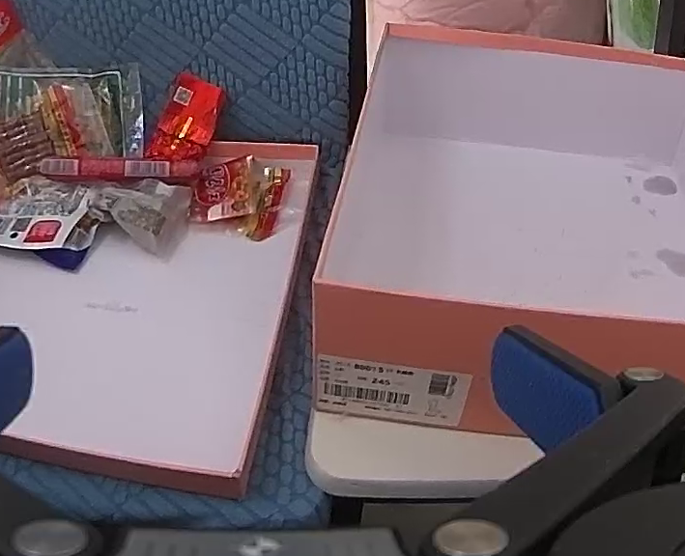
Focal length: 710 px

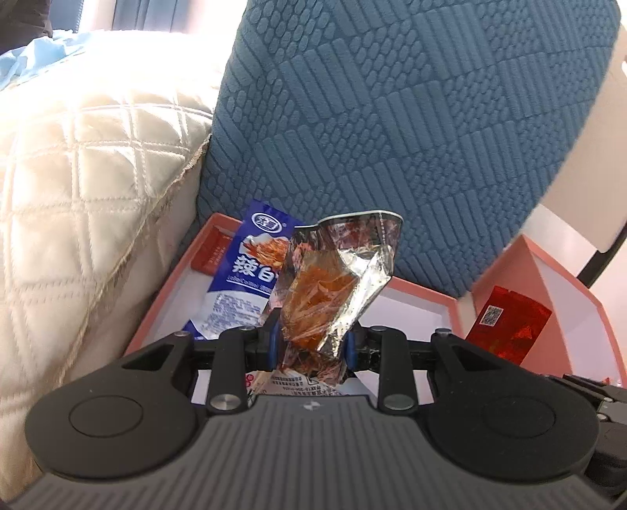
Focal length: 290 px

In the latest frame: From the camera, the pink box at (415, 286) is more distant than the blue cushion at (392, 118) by 9 centimetres.
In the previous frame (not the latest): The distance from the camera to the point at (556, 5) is 108 centimetres.
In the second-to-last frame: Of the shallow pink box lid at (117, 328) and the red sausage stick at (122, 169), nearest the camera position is the shallow pink box lid.
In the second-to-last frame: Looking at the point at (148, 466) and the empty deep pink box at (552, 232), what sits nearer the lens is the point at (148, 466).
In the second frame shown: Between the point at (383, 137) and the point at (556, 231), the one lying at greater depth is the point at (556, 231).
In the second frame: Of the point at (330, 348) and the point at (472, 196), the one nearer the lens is the point at (330, 348).
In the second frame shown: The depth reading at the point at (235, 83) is 23 centimetres.
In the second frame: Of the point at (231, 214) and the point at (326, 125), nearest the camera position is the point at (326, 125).
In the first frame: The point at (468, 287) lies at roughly 52 centimetres from the camera.
